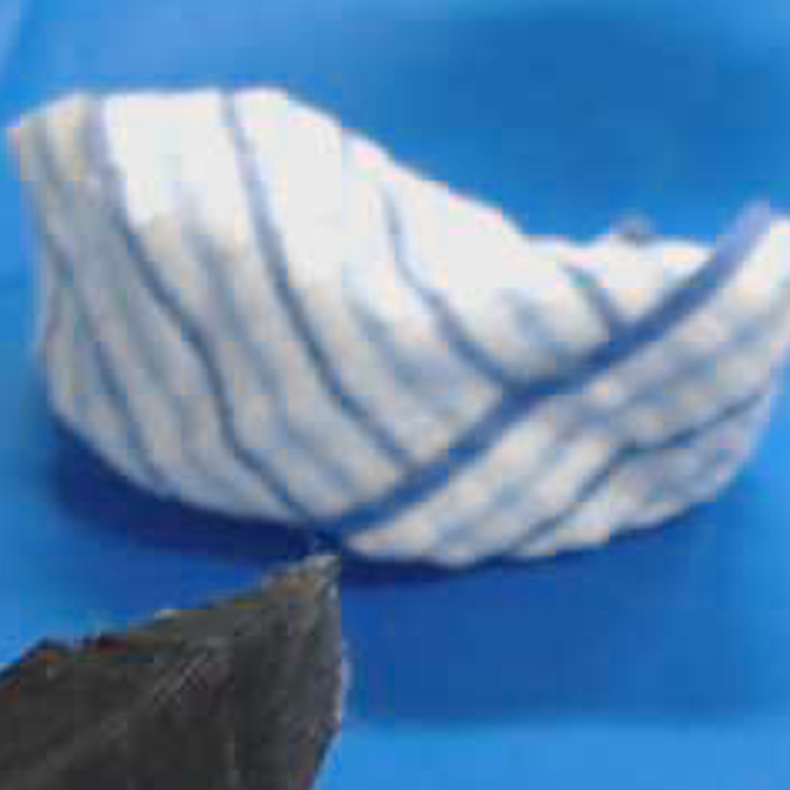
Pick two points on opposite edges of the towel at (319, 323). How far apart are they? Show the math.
Actual size ≈ 15.3 cm
Edge pixels: (39, 258), (763, 427)
Size in the image = √((763 - 39)² + (427 - 258)²) = 743 px
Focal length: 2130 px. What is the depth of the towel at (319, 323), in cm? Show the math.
Distance = focal length · actual size / size in the image = 2130 · 15.3 / 743 = 43.9 cm
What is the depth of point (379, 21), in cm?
63.9
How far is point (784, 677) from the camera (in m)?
0.43
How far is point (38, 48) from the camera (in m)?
0.63
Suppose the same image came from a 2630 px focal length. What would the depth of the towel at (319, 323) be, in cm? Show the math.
Distance = focal length · actual size / size in the image = 2630 · 15.3 / 743 = 54.2 cm
